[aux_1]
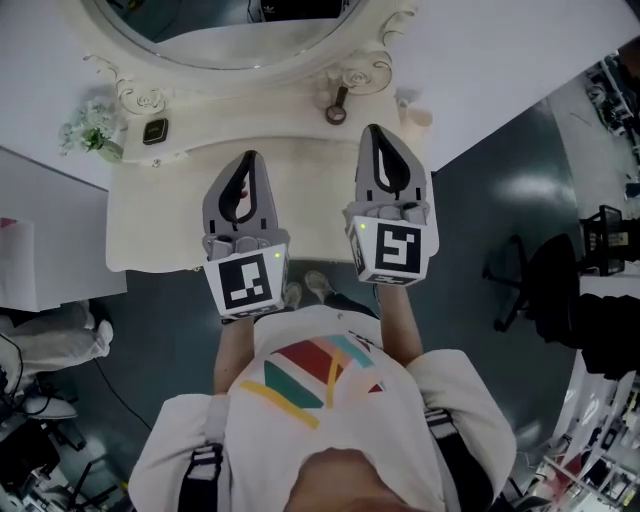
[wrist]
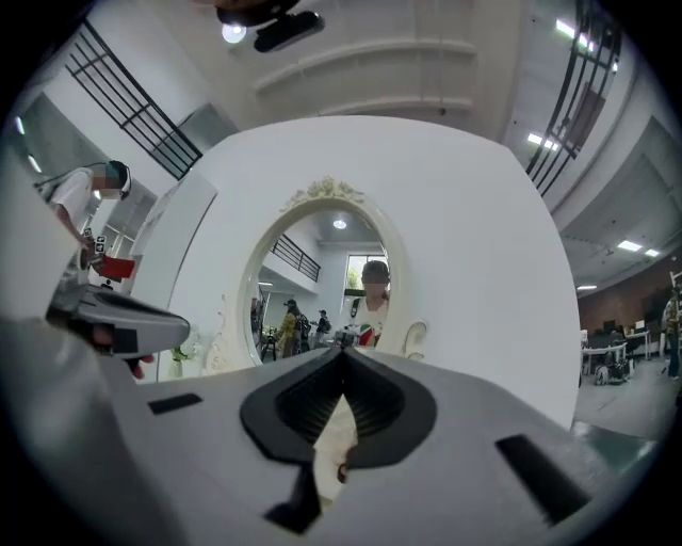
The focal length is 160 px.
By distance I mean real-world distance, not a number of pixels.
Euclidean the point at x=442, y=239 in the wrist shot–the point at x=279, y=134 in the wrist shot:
50.6 inches
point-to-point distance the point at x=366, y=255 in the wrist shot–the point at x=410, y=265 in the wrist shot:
5.0 inches
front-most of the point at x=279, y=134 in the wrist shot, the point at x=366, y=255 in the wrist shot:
the point at x=366, y=255 in the wrist shot
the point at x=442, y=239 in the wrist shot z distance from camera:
14.7 inches
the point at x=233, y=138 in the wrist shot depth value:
53.3 inches
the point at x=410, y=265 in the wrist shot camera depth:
14.2 inches
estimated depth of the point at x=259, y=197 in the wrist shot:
25.5 inches
